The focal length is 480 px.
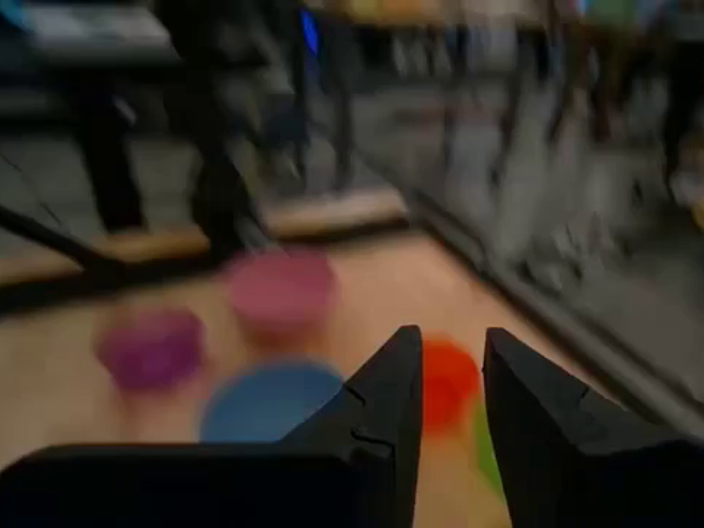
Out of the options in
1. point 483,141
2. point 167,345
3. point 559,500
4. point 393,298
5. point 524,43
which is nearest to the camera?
point 559,500

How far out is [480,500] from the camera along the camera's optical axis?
0.457 m

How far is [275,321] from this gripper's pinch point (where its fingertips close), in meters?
0.516

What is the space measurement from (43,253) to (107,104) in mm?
305

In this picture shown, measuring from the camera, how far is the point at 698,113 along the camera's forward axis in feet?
8.448

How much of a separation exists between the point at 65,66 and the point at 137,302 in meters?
0.465

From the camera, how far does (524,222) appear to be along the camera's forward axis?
8.523 ft

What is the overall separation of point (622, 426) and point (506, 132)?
10.466ft

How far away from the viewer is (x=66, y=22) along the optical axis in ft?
3.664

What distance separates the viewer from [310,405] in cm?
52.3

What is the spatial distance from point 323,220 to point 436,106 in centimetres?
218.8

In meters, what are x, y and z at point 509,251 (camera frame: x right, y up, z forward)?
(0.786, 0.062, 2.317)

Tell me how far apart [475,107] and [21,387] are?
9.224 feet

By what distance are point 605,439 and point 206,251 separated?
81.7 cm

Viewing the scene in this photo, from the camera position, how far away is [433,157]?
134.91 inches

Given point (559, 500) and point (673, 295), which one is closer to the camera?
point (559, 500)

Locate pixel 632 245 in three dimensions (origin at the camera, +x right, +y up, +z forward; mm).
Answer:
(1462, 96, 2350)

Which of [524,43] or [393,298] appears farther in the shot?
[524,43]

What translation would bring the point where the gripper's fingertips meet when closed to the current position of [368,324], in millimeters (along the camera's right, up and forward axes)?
(4, -68, 580)

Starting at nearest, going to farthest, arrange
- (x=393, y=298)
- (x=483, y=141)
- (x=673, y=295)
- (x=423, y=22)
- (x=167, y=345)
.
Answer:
(x=167, y=345)
(x=393, y=298)
(x=673, y=295)
(x=423, y=22)
(x=483, y=141)

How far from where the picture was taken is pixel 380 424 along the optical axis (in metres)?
0.064

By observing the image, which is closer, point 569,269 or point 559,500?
point 559,500

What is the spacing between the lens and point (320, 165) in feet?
9.428

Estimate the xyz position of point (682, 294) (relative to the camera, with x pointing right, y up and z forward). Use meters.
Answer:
(1.482, -0.135, 1.994)

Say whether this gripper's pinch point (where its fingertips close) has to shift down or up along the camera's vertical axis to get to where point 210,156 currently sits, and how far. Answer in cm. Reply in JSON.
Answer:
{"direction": "up", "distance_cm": 16.7}

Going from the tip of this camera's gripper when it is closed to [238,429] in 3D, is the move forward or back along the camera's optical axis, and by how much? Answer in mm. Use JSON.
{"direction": "forward", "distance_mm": 387}

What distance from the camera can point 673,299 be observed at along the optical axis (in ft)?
6.402
